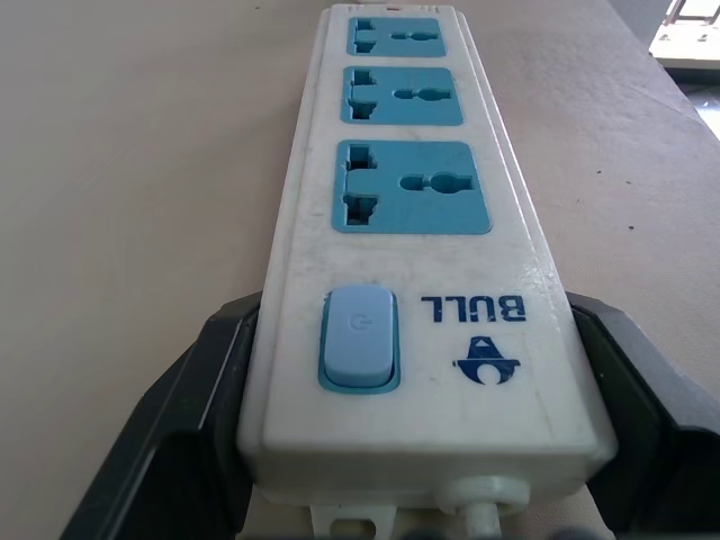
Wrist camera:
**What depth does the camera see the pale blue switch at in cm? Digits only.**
7.2

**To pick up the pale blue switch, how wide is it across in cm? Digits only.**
1.3

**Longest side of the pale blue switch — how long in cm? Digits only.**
1.9

